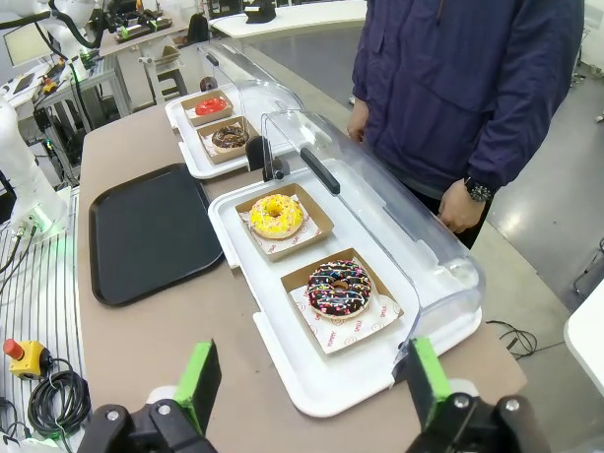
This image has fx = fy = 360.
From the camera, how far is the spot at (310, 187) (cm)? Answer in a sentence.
The z-distance from the camera to the spot at (310, 187) is 69.8 cm.

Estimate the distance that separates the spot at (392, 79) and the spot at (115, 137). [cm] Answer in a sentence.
Taking depth into account, the spot at (392, 79) and the spot at (115, 137) are 88.7 cm apart.

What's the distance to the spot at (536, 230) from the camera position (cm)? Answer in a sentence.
The distance between the lens and the spot at (536, 230) is 157.8 cm.

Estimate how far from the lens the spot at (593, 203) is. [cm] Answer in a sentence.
The spot at (593, 203) lies at roughly 161.0 cm from the camera.

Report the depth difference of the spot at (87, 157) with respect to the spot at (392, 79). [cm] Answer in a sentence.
With the spot at (392, 79) set to zero depth, the spot at (87, 157) sits at 34.9 cm.

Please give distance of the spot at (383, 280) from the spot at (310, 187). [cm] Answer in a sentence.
The estimated distance from the spot at (310, 187) to the spot at (383, 280) is 25.8 cm.

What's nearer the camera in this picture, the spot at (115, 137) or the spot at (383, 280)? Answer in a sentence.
Measured from the camera, the closer of the spot at (115, 137) and the spot at (383, 280) is the spot at (383, 280).

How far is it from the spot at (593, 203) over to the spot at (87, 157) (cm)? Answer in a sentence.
Measured in 3D, the distance from the spot at (593, 203) to the spot at (87, 157) is 248.3 cm.

